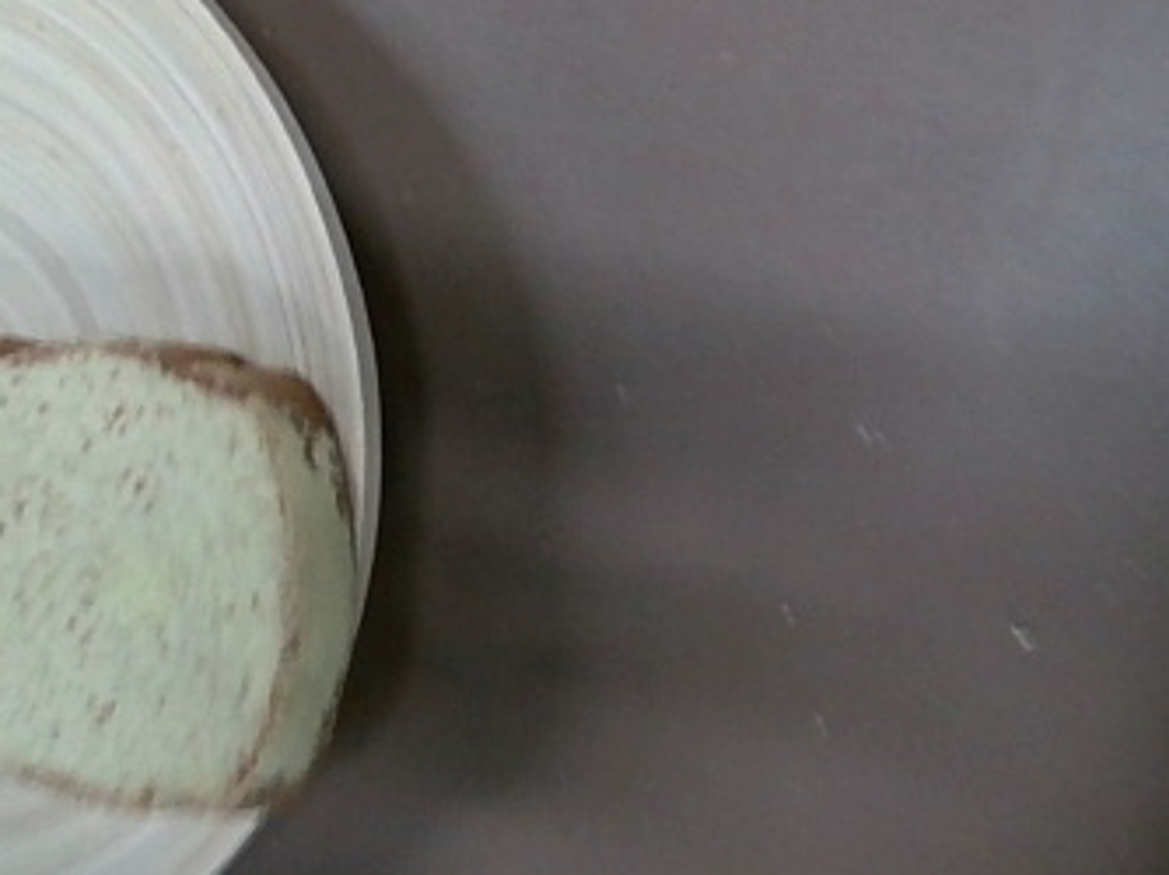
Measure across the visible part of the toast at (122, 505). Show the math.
Physical span: about 11.2 cm
Edge pixels: (98, 803), (136, 339)
Span in the image = sqrt((136 - 98)^2 + (803 - 339)^2) = 466 px
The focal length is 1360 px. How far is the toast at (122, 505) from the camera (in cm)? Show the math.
Distance from the camera = focal length * physical span / span in the image = 1360 * 11.2 / 466 = 32.7 cm
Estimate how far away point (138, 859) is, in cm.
34.2
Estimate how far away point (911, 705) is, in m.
0.324
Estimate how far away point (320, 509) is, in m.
0.303
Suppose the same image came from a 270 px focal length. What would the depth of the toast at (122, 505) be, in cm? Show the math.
Distance from the camera = focal length * physical span / span in the image = 270 * 11.2 / 466 = 6.5 cm
